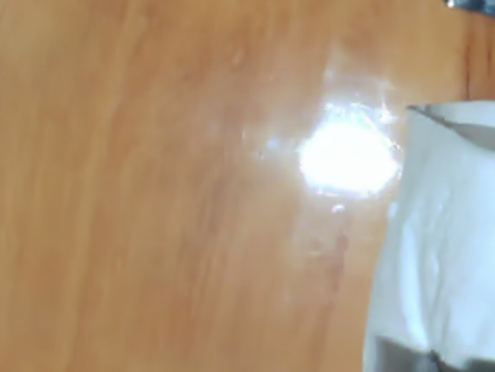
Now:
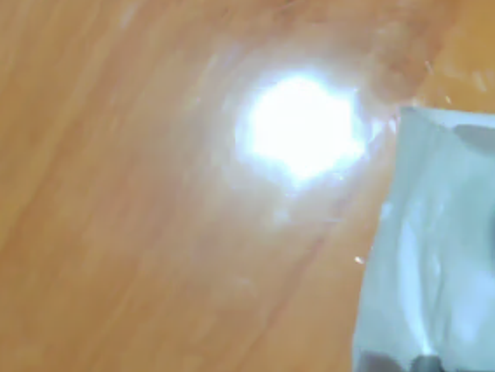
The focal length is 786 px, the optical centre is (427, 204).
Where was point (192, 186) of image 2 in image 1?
[208, 297]
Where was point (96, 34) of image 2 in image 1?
[83, 198]
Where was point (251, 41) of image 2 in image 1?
[213, 156]
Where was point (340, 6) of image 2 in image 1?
[277, 98]
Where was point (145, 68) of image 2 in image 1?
[134, 213]
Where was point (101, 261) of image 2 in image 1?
out of view
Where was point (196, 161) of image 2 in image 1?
[203, 276]
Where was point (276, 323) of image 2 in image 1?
out of view
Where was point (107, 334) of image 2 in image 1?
out of view
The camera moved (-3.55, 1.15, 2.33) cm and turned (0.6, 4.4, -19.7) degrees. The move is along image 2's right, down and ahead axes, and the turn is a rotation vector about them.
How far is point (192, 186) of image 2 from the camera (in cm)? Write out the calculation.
Match in image 1: (208, 297)
Lens distortion: small
With the camera's turn undone = (208, 297) rotated by (-0.6, -4.4, 19.7) degrees = (122, 216)
Shift in x = 122 - 192 = -70 px
Pixels from centre = 122 - 427 = -305 px
Depth = (focal length × move right - pixels from centre × move ahead) / shift = (786 × (-3.55) - (-305) × 2.33) / (-70) = (-2790.3 - (-710.65)) / (-70) = -2079.65 / (-70) = 29.7 cm
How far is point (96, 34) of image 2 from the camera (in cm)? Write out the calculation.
Match in image 1: (83, 198)
Lens distortion: small
With the camera's turn undone = (83, 198) rotated by (-0.6, -4.4, 19.7) degrees = (32, 76)
Shift in x = 32 - 96 = -64 px
Pixels from centre = 32 - 427 = -395 px
Depth = (focal length × move right - pixels from centre × move ahead) / shift = (786 × (-3.55) - (-395) × 2.33) / (-64) = (-2790.3 - (-920.35)) / (-64) = -1869.95 / (-64) = 29.2 cm
